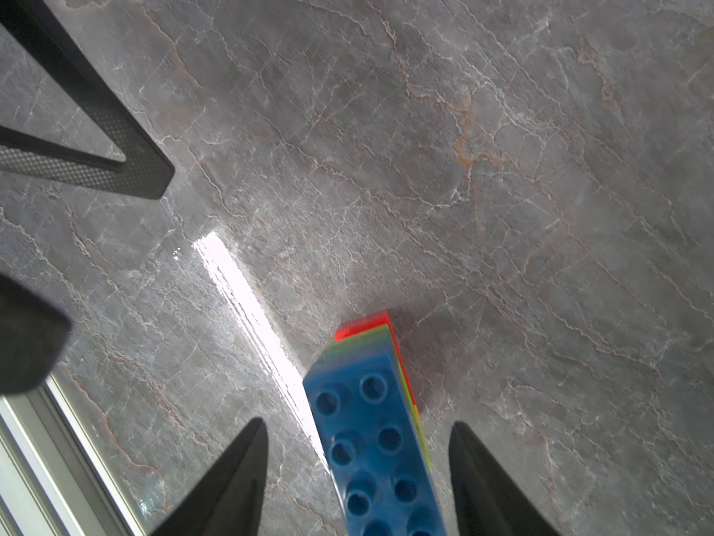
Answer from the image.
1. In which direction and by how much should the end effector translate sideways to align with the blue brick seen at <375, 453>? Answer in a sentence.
In the left-right direction, the blue brick seen at <375, 453> is displaced from the claw by 7 mm right.
